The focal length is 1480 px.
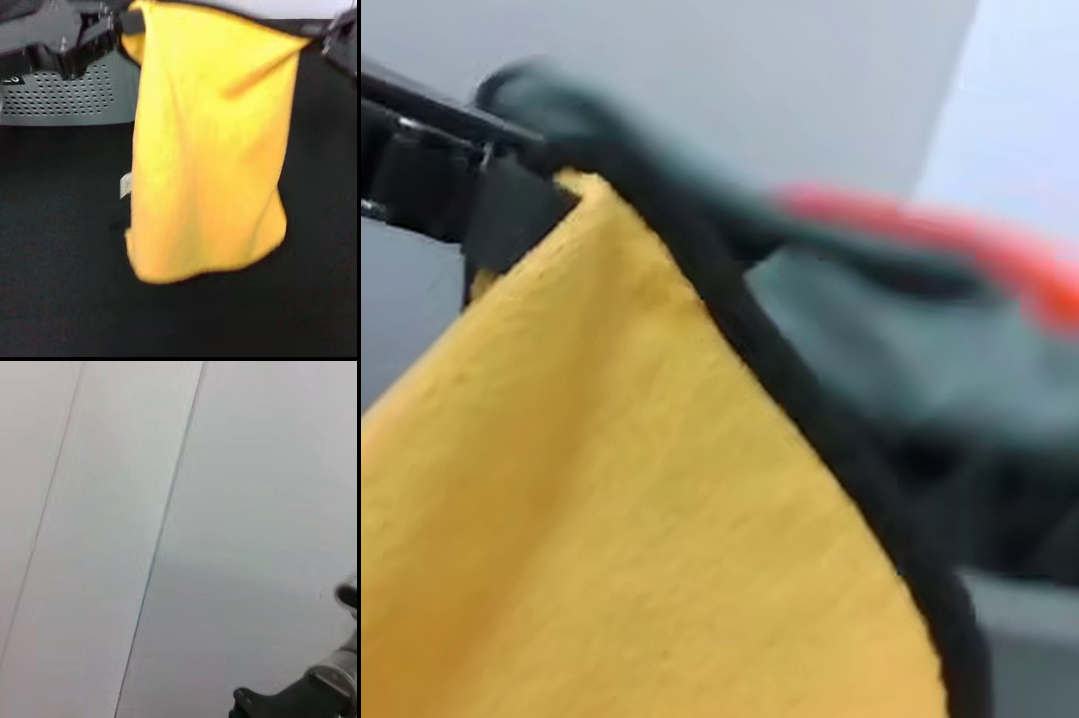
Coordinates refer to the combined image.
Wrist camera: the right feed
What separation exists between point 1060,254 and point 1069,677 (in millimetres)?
383

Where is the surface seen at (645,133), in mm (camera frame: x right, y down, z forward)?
(-29, -89, 589)

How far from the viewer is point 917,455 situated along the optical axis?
1.752 feet

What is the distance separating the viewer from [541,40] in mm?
736

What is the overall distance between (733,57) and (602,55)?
0.070 metres

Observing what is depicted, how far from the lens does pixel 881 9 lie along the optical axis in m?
0.791

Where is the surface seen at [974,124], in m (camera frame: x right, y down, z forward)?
(0.138, -0.127, 0.805)

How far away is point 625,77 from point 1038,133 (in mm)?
210

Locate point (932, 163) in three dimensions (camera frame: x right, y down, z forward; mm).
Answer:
(119, -110, 835)

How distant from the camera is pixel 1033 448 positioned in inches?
20.17

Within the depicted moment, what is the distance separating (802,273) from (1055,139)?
219 millimetres

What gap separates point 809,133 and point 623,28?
0.121 m

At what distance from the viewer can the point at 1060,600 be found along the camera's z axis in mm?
358

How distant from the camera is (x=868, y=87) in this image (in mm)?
807

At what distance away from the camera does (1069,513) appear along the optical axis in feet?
1.551

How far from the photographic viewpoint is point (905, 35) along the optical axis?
802 mm

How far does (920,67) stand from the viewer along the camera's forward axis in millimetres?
813

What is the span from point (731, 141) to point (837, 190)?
0.233ft
